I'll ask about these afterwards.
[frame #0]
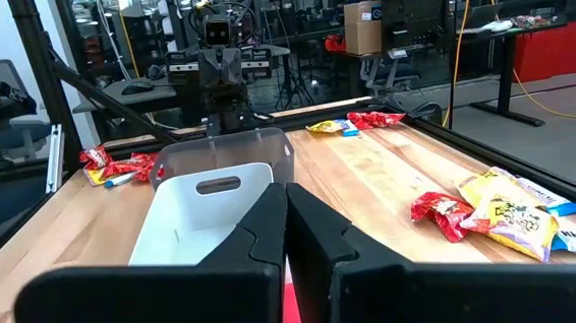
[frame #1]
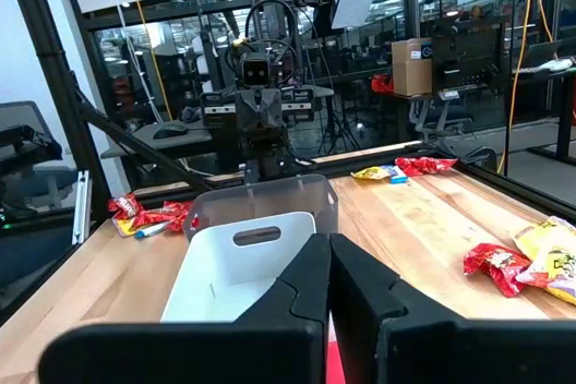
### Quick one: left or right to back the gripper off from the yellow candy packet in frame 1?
left

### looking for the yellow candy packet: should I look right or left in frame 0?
right

